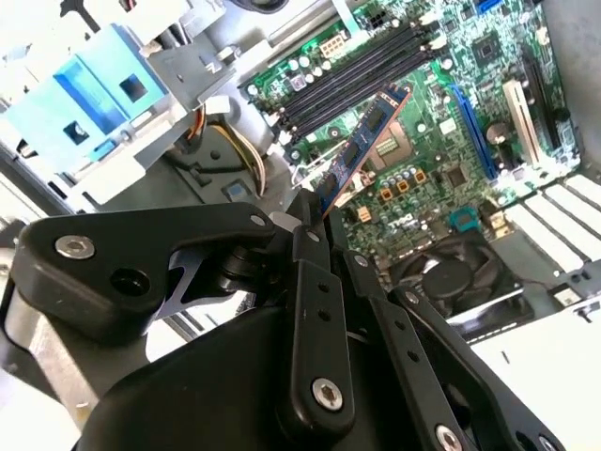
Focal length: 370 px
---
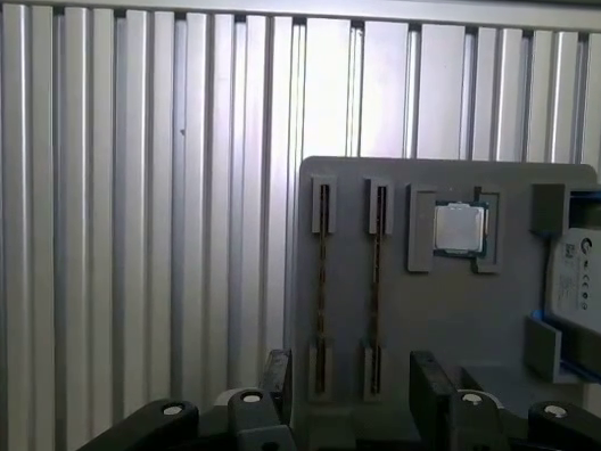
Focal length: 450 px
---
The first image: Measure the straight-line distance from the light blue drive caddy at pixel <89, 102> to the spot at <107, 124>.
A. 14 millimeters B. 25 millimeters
A.
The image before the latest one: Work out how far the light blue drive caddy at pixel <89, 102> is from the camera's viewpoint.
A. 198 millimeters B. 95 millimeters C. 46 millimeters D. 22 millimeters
A.
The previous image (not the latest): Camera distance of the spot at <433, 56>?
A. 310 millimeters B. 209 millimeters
A.
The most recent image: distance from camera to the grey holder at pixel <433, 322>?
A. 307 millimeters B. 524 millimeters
A.
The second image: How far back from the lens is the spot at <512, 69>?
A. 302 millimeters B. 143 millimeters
A.
